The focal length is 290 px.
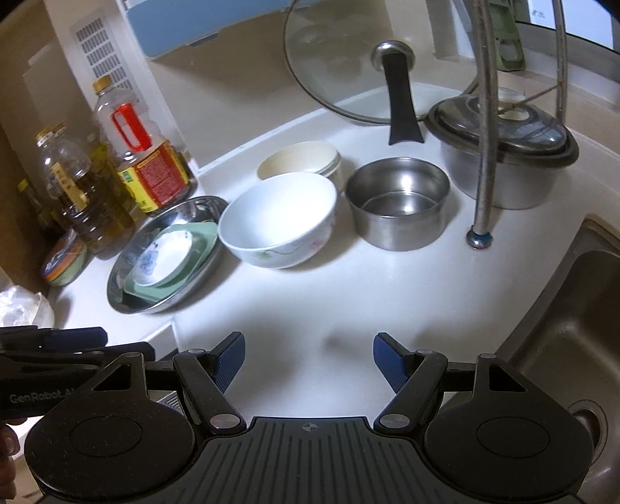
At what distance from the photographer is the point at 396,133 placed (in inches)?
16.78

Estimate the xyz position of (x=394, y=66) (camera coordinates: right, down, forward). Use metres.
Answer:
(0.128, -0.287, 0.328)

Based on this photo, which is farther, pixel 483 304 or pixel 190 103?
pixel 190 103

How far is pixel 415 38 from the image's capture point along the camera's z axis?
42.4cm

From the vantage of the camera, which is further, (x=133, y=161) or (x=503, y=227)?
(x=133, y=161)

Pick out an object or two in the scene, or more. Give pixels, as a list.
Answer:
- sink (574, 310)

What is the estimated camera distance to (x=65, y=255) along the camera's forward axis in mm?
447

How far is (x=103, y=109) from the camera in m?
0.35

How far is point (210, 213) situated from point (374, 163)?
237 mm

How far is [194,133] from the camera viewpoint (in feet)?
1.34

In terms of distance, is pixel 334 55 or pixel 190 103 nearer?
pixel 190 103

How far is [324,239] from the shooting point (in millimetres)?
270

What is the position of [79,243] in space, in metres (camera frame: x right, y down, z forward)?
(-0.477, -0.053, 0.481)

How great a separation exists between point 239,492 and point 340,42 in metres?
0.61

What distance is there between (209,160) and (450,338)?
435 mm

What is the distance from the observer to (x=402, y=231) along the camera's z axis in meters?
0.27

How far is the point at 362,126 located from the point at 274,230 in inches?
13.34

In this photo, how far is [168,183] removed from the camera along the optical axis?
18.62 inches
